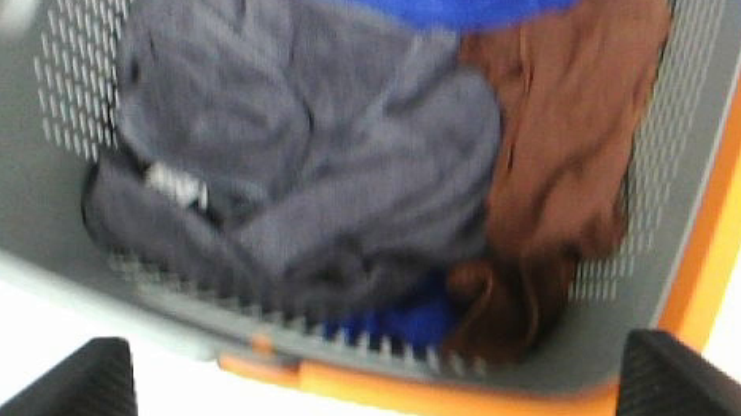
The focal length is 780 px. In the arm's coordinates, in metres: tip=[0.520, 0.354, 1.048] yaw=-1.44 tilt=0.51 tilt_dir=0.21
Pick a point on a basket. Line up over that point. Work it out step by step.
Basket: pixel (3, 130)
Going straight down, the gripper lands at: (387, 327)
Offset right in the image: about -0.143 m
Offset up in the image: about 0.073 m
Image right, in the arm's axes = (cos(yaw), sin(yaw)) = (cos(-1.44), sin(-1.44)) = (0.130, -0.991)
Image up, in the arm's axes = (-sin(yaw), cos(yaw)) = (0.991, 0.130)
Move = offset right * image right + offset up * image up = -0.143 * (0.130, -0.991) + 0.073 * (0.991, 0.130) = (0.054, 0.151) m
New position = tip + move = (0.520, 0.354) + (0.054, 0.151) = (0.574, 0.505) m
Distance to move = sqrt(0.054^2 + 0.151^2) = 0.160 m
Lined up already (within 0.02 m)? 0.160 >= 0.02, so no
